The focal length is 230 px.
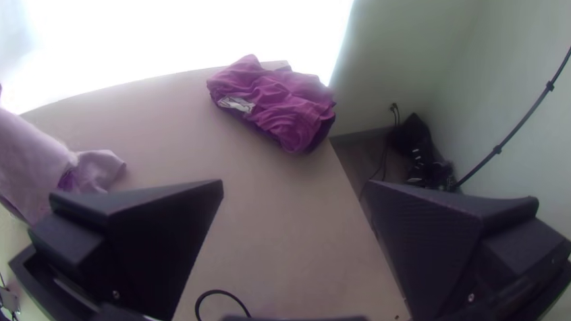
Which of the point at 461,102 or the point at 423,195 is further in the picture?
the point at 461,102

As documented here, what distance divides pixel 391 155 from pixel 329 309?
145.2 centimetres

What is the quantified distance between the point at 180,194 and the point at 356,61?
1.087m

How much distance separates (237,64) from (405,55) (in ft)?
3.100

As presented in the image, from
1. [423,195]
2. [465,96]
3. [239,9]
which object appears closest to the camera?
[423,195]

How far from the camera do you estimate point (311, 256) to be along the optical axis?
376 millimetres

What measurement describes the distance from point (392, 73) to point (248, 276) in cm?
118.2

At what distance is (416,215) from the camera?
0.222 ft

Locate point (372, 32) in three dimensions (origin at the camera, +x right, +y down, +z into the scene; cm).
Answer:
(38.2, -55.3, 85.5)

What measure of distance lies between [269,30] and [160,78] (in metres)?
0.442

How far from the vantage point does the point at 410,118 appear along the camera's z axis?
1491mm

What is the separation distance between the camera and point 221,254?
1.183ft

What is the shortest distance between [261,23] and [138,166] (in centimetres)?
64.2

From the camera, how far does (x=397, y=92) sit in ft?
4.087

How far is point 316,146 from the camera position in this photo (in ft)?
1.610

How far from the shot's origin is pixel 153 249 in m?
0.059

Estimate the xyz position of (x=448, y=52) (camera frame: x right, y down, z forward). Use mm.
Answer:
(983, -616, 1024)

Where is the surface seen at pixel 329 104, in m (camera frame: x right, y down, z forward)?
(0.095, -0.118, 0.481)

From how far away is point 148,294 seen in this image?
53 millimetres

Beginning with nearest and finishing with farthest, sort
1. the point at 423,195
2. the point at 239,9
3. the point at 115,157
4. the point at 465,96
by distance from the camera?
the point at 423,195 → the point at 115,157 → the point at 239,9 → the point at 465,96

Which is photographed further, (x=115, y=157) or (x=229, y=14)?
(x=229, y=14)

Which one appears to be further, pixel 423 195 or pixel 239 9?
pixel 239 9

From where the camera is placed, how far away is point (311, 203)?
1.415 ft
